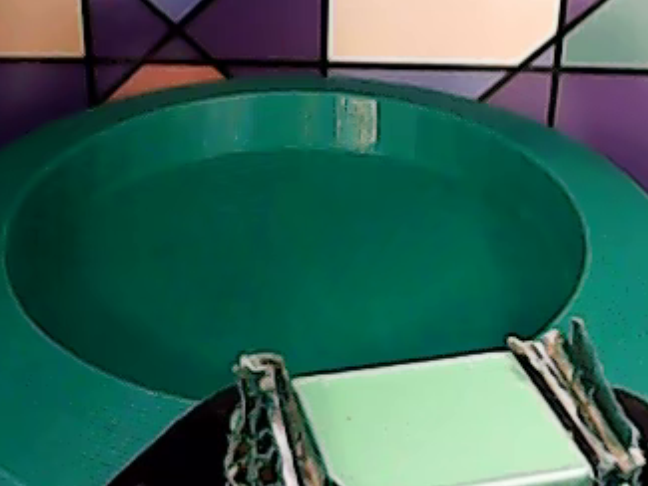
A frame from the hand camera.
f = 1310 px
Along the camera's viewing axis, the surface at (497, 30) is 33 centimetres out.
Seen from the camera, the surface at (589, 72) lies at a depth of 33 centimetres.
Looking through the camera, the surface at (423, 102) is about 31 centimetres away.
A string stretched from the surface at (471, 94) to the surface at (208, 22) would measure 7 centimetres.
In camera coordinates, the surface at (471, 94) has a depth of 34 centimetres.
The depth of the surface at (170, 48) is 33 centimetres.
